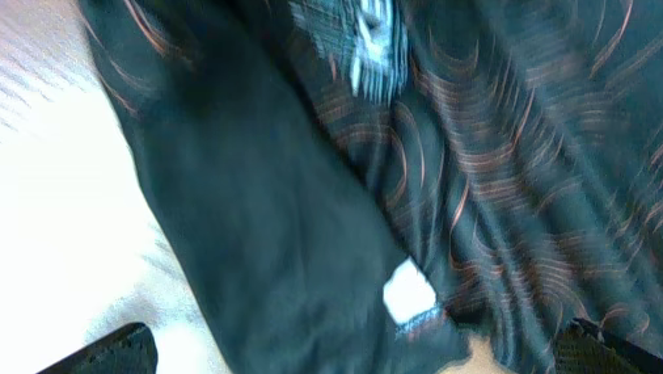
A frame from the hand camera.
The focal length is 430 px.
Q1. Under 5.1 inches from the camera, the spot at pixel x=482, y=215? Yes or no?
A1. no

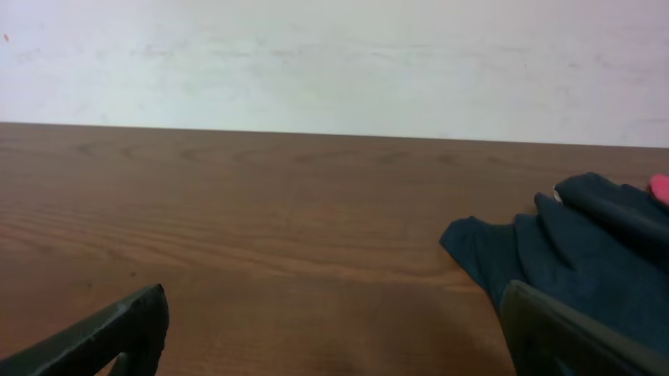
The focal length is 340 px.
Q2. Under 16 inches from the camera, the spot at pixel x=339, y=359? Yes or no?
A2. yes

